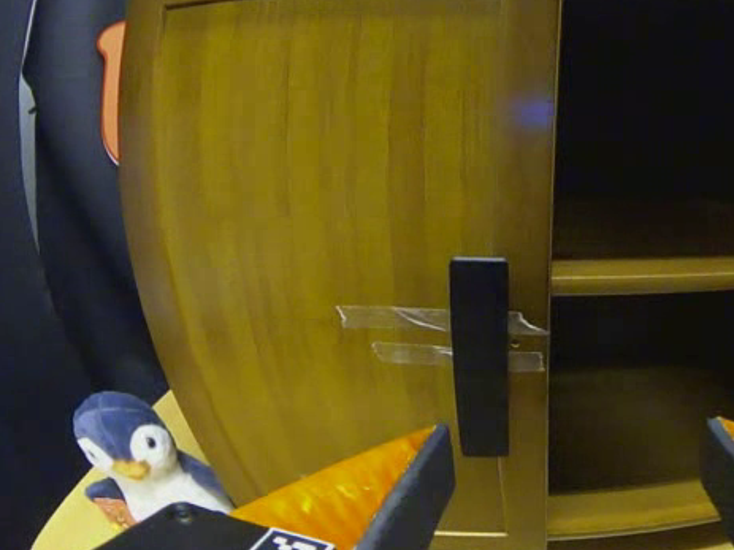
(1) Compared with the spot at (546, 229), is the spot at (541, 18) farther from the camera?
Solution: No
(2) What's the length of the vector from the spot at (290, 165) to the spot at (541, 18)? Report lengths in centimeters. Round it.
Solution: About 17 cm.
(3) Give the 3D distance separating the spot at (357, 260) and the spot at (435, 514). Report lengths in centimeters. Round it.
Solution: 20 cm
